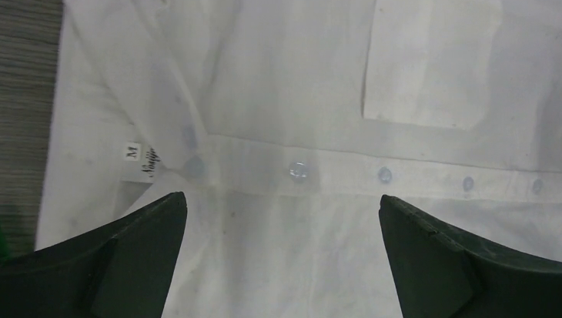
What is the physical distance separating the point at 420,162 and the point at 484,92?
0.283 feet

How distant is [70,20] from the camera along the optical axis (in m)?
0.176

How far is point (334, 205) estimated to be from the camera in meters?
0.238

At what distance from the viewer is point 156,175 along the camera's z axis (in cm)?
20.5

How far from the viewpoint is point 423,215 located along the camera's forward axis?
115mm

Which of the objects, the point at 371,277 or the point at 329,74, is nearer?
the point at 329,74

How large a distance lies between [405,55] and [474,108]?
8.0 centimetres

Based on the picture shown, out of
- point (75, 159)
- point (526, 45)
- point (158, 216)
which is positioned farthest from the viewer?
point (526, 45)

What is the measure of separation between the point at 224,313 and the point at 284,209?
81mm

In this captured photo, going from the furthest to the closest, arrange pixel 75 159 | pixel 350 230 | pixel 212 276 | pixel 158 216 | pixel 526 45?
pixel 526 45 → pixel 350 230 → pixel 212 276 → pixel 75 159 → pixel 158 216

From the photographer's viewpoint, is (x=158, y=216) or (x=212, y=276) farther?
(x=212, y=276)

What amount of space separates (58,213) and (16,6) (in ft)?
0.372

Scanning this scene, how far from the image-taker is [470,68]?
0.266 meters

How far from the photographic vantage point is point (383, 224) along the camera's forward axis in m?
0.146

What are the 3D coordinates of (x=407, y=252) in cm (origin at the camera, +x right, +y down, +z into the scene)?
(4.5, 3.3, 11.6)

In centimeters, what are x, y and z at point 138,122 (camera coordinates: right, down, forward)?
(-8.1, -2.1, 19.0)

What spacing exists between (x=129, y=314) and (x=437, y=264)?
3.59 inches

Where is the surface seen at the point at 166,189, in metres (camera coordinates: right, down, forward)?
(-0.071, 0.019, 0.208)

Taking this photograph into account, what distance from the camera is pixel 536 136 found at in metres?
0.300

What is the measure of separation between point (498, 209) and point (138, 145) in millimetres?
298

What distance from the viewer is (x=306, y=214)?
235 mm

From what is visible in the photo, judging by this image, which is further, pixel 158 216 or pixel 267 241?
pixel 267 241

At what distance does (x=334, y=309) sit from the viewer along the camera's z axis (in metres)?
0.248
